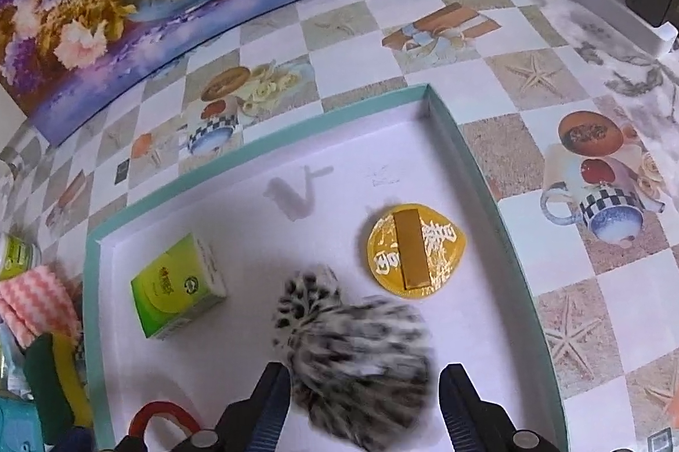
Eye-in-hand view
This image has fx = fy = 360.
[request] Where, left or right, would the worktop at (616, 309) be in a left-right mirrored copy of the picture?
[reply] Left.
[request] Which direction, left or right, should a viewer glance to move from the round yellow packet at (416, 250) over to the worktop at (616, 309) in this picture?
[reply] Right.
